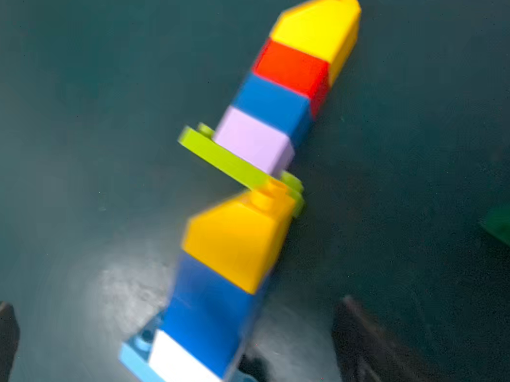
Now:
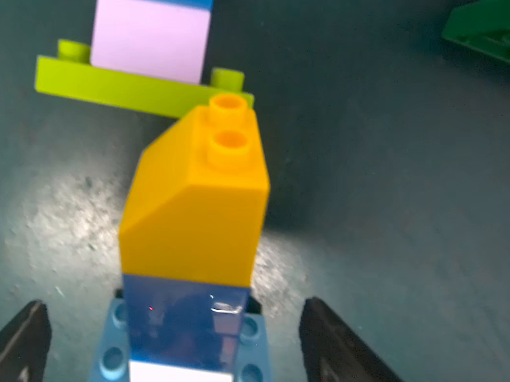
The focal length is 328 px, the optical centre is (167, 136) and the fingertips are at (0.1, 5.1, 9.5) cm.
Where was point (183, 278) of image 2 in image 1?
[215, 269]
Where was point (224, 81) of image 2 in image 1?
[286, 180]
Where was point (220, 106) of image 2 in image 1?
[272, 183]
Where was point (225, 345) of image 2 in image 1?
[228, 352]
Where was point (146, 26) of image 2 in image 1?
[250, 132]
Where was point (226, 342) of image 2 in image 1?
[229, 350]
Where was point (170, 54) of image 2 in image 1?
[258, 152]
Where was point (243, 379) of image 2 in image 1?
out of view
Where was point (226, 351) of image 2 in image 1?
[227, 364]
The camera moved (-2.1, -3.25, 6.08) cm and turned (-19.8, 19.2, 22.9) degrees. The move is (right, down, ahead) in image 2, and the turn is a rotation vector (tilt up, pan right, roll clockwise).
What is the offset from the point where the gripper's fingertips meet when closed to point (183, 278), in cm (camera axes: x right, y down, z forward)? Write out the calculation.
Match in image 1: (215, 269)
Lens distortion: small
Corrected for the turn = (215, 269) rotated by (19.8, -19.2, -22.9) degrees = (129, 145)
Shift in y = 145 − 278 = -133 px
Pixels from centre = 145 − 136 = 9 px
Depth = (focal length × move down − pixels from centre × move ahead) / shift = (328 × (-3.25) − 9 × 6.08) / (-133) = (-1066 − 54.72) / (-133) = -1120.72 / (-133) = 8.4 cm
Right of the camera ≈ 0.4 cm
Down from the camera ≈ 3.4 cm
Offset = (right, down, depth) − fingertips = (0.4, 3.4, 8.4) − (0.1, 5.1, 9.5) = (0.3, -1.7, -1.1) cm
If I closed now, would that point be between the fingertips? no
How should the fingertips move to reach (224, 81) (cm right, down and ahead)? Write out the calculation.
Match in image 1: (286, 180)
Lens distortion: small
Corrected for the turn = (286, 180) rotated by (19.8, -19.2, -22.9) degrees = (160, 41)
Shift in x = 160 − 224 = -64 px
Pixels from centre = 160 − 167 = -7 px
Depth = (focal length × move right − pixels from centre × move ahead) / shift = (328 × (-2.1) − (-7) × 6.08) / (-64) = (-688.8 − (-42.56)) / (-64) = -646.24 / (-64) = 10.1 cm
Right of the camera = (x − centre x) × depth / focal length = (224 − 167) × 10.1 / 328 = 1.8 cm
Down from the camera = (y − centre y) × depth / focal length = (81 − 136) × 10.1 / 328 = -1.7 cm
Offset = (right, down, depth) − fingertips = (1.8, -1.7, 10.1) − (0.1, 5.1, 9.5) = (1.7, -6.8, 0.6) cm
If I closed now, would that point be between the fingertips? no
